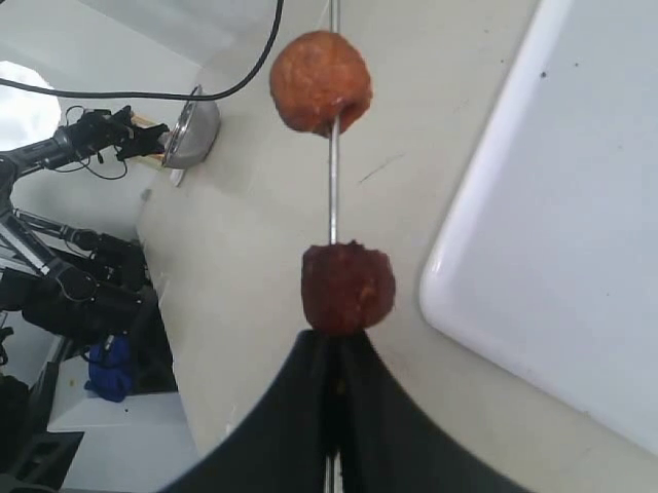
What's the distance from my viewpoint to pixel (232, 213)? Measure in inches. Its depth is about 33.3 in.
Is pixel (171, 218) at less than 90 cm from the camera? no
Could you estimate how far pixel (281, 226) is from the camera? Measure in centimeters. I'd estimate 61.7 cm.
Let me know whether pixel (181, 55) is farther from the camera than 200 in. no
